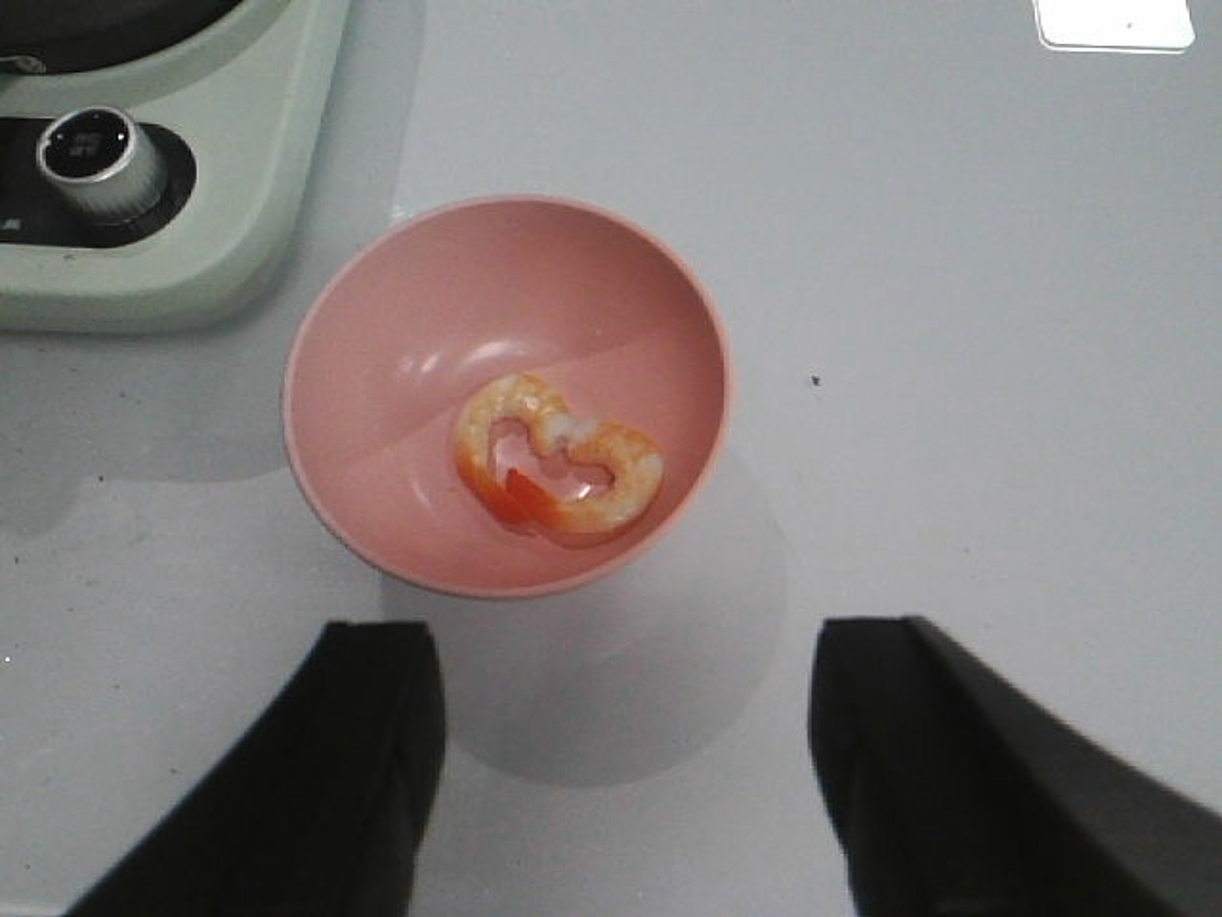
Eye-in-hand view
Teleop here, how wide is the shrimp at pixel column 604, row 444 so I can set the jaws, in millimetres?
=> Around 39 millimetres, I'd say.
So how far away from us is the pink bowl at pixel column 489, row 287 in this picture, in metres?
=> 0.326 metres, roughly.
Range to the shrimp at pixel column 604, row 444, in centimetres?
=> Depth: 31.8 centimetres.
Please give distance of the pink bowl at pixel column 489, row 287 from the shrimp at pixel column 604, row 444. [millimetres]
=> Straight line: 68 millimetres.
